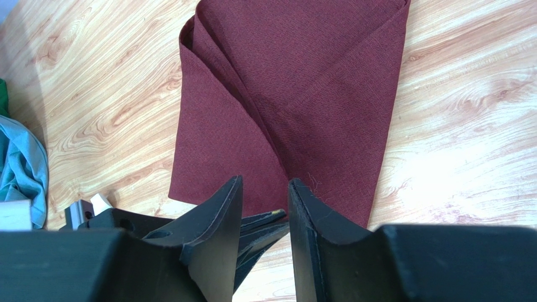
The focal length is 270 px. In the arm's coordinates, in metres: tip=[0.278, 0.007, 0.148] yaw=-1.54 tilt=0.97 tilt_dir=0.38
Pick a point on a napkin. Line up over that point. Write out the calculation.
Napkin: at (315, 81)
Going straight down, the gripper lands at: (326, 167)
Offset right in the picture ≈ -0.009 m
Offset up in the picture ≈ 0.086 m
Picture right, in the arm's axes = (cos(yaw), sin(yaw)) = (cos(-1.54), sin(-1.54)) = (0.031, -1.000)
Picture up, in the arm's axes = (-sin(yaw), cos(yaw)) = (1.000, 0.031)
Move = offset right × picture right + offset up × picture up = -0.009 × (0.031, -1.000) + 0.086 × (1.000, 0.031) = (0.086, 0.012) m
New position = tip + move = (0.278, 0.007) + (0.086, 0.012) = (0.364, 0.019) m
Length of the move = √(0.086² + 0.012²) = 0.087 m
Lined up already (within 0.02 m)? 0.087 ≥ 0.02, so no
